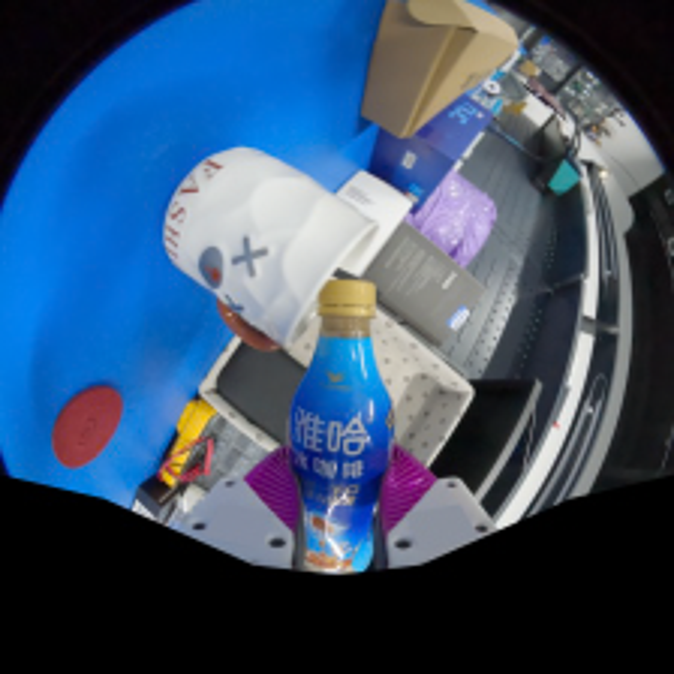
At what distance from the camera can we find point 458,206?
1.393 ft

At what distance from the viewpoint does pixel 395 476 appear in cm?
10.1

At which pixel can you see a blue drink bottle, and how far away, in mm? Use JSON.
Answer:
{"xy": [338, 437], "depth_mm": 99}

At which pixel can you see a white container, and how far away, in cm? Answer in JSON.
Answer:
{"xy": [278, 236], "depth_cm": 9.6}

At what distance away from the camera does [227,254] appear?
9.9 cm

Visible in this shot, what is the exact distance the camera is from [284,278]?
3.86 inches

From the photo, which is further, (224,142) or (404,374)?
(404,374)

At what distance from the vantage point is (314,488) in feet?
0.338

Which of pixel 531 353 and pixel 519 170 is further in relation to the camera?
pixel 519 170

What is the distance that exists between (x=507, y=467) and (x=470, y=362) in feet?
1.040

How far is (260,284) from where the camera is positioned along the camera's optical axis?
0.101 metres

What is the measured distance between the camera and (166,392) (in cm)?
23.8

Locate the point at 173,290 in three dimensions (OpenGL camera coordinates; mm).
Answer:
(-117, 32, -157)

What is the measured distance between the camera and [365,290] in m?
0.108

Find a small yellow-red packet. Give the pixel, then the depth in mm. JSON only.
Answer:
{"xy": [191, 440], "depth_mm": 310}

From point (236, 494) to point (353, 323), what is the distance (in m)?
0.085

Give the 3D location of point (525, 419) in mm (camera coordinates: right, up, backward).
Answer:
(316, -143, -344)

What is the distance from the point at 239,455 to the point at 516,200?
1.279 metres

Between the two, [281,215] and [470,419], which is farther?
[470,419]

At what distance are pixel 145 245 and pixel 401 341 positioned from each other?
347 millimetres

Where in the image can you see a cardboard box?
(443, 55)
